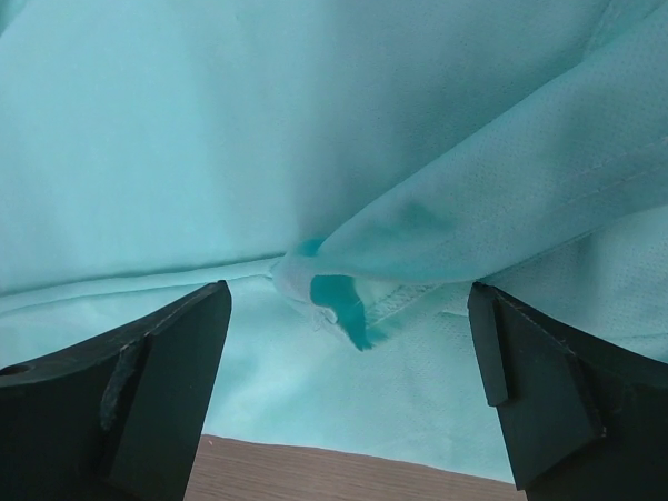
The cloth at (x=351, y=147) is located 5.7 centimetres from the end effector's fingertips.
